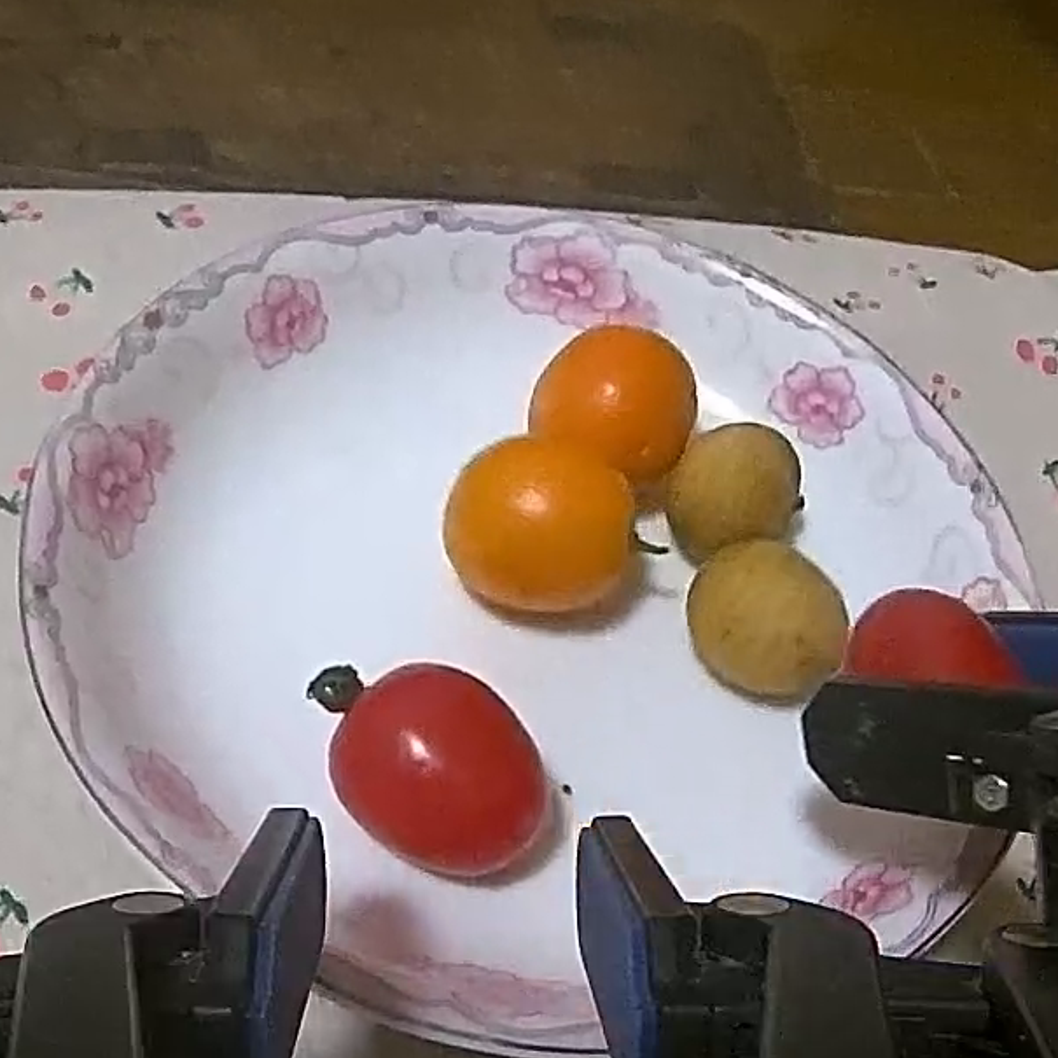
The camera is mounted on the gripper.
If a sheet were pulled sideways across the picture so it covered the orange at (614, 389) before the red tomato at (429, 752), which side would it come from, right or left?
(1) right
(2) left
1
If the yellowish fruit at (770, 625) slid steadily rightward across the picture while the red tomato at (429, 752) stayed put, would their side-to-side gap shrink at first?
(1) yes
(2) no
2
